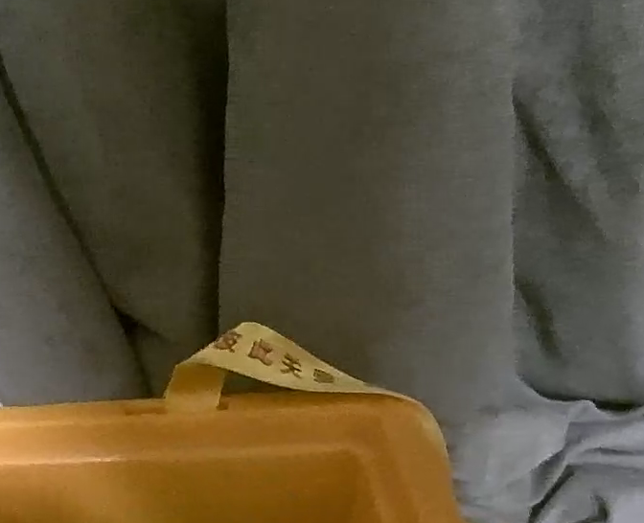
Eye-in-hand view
[request] Where along the depth axis is the bin at pixel x=107, y=464, counting from the camera? (Unit: mm) A rough figure will do.
[reply] 199 millimetres.
[request] Where along the depth axis is the spot at pixel x=197, y=180, counting from the camera? (Unit: mm) A rough figure will do.
[reply] 229 millimetres.
[request] Where along the depth axis is the spot at pixel x=11, y=7, counting from the camera? (Unit: mm) A rough figure will do.
[reply] 181 millimetres.
[request] Where along the depth axis is the spot at pixel x=632, y=479, counting from the camera? (Unit: mm) A rough figure will do.
[reply] 275 millimetres.
[request] Where along the depth axis is the spot at pixel x=443, y=100, counting from the camera? (Unit: mm) A rough figure will do.
[reply] 198 millimetres.
[request] Where along the depth axis is the spot at pixel x=589, y=69, counting from the camera? (Unit: mm) A rough figure will do.
[reply] 234 millimetres.
[request] Work out how far the spot at pixel x=19, y=283 is from the camera's viewpoint. (Unit: mm) A rough figure will do.
[reply] 219 millimetres.
[request] Camera distance of the spot at pixel x=50, y=141? (Unit: mm) A rough figure will do.
[reply] 205 millimetres.
